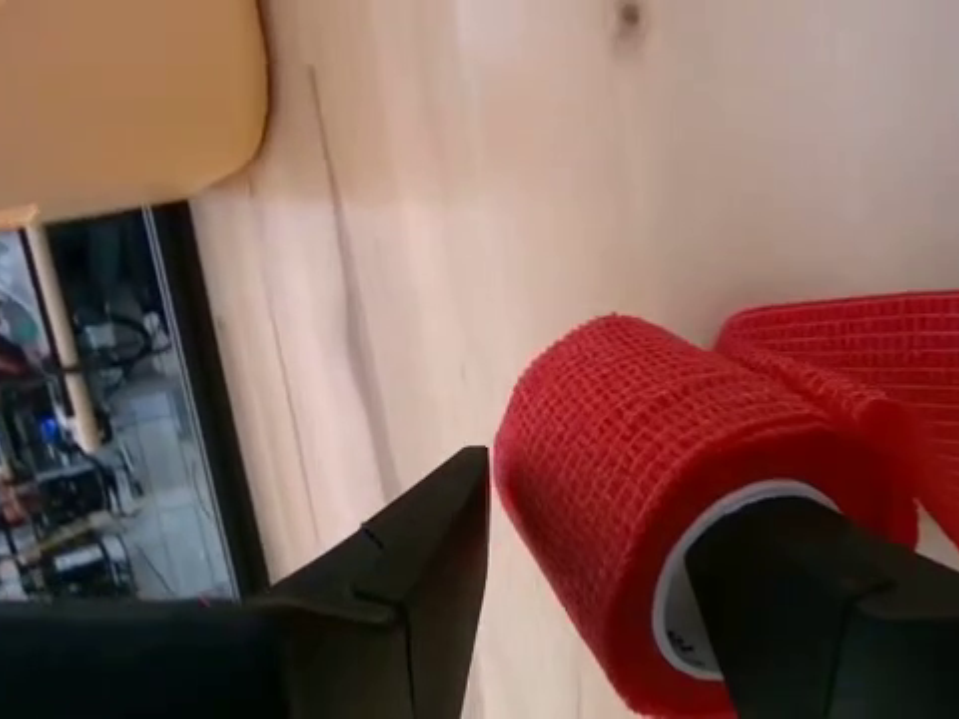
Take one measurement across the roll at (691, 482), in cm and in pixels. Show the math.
Real size: about 5.1 cm
Edge pixels: (565, 607), (812, 365)
Apparent size = sqrt((812 - 565)^2 + (607 - 365)^2) = 346 px
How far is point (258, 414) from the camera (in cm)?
34.8
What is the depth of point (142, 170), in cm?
24.1
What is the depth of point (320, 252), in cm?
24.9
